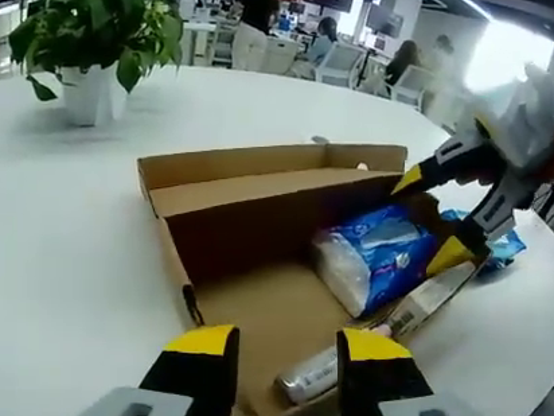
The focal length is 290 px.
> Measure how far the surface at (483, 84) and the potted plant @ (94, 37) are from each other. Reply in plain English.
A straight line from the surface at (483, 84) to the potted plant @ (94, 37) would be 5095 mm long.
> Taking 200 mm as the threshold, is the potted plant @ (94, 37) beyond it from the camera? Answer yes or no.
Yes.
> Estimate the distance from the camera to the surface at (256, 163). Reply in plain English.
The depth of the surface at (256, 163) is 390 mm.
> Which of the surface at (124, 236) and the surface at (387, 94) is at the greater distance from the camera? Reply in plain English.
Comparing the surface at (387, 94) and the surface at (124, 236), the more distant object is the surface at (387, 94).
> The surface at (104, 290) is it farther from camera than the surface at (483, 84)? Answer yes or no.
No.
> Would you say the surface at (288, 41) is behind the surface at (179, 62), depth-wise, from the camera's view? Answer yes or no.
Yes.
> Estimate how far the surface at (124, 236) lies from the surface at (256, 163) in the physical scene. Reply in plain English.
The surface at (256, 163) and the surface at (124, 236) sit about 200 mm from each other.
